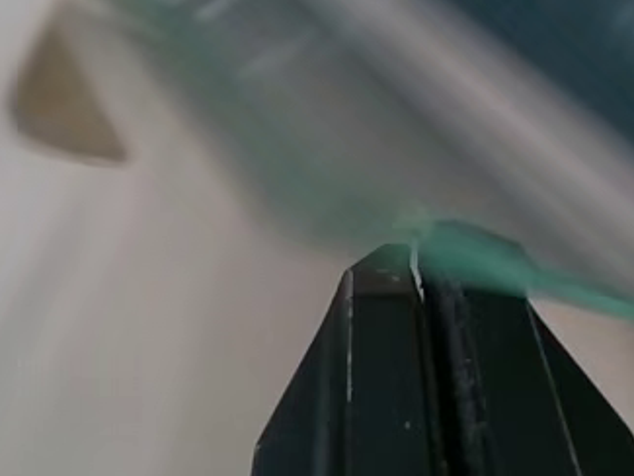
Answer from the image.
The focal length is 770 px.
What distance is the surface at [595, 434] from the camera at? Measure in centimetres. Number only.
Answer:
6.2
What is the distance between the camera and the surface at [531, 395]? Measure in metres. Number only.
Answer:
0.064
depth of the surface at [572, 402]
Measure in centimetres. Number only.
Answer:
6.4
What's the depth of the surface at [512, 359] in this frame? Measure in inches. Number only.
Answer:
2.6
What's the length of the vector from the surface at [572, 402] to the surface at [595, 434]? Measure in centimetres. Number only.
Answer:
0.3
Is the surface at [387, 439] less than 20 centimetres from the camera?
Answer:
yes
